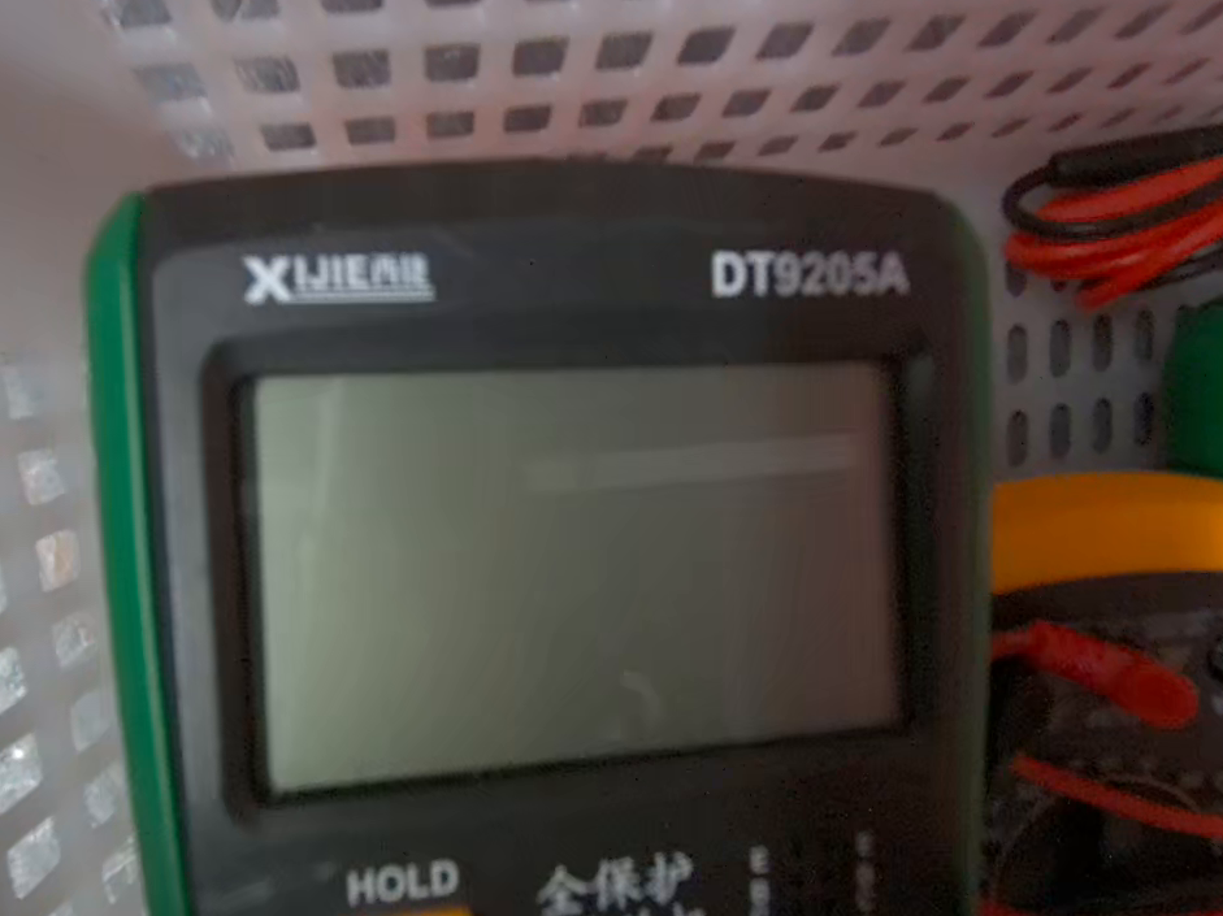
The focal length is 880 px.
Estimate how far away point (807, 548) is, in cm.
8.4
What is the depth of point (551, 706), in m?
0.080
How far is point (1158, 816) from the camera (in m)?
0.129
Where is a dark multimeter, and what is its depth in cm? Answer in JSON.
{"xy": [541, 435], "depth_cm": 7.9}
